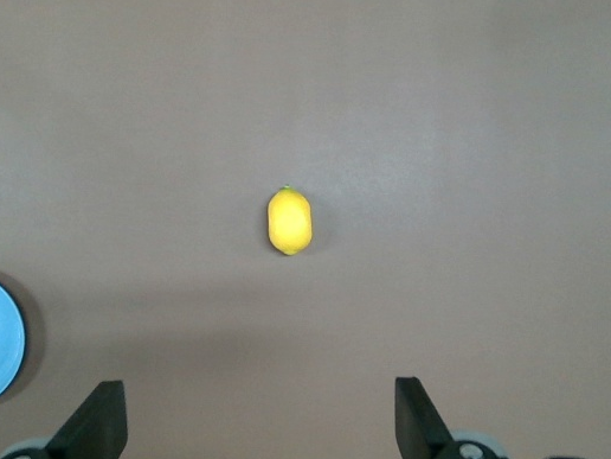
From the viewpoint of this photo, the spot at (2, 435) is 641 mm away.
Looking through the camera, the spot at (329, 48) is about 639 mm away.
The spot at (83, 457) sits 118 mm from the camera.
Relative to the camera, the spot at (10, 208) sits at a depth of 631 mm.
